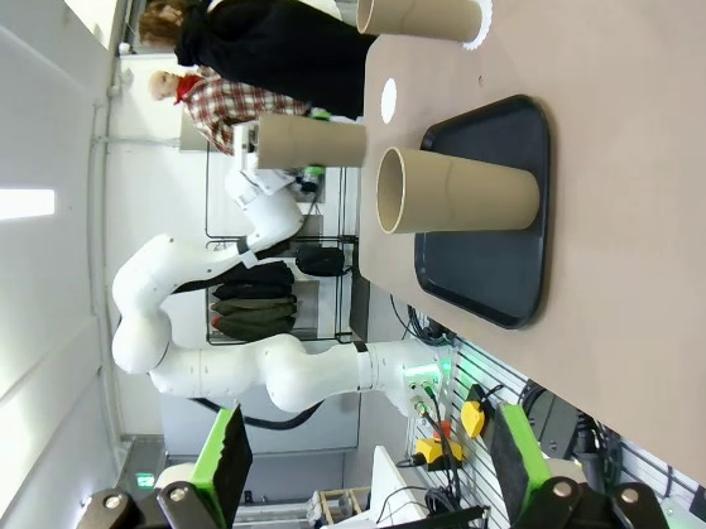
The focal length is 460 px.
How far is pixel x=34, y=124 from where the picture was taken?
About 2.530 meters from the camera.

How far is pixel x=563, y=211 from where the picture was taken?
About 0.420 meters from the camera.

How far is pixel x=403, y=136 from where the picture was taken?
About 0.858 meters from the camera.

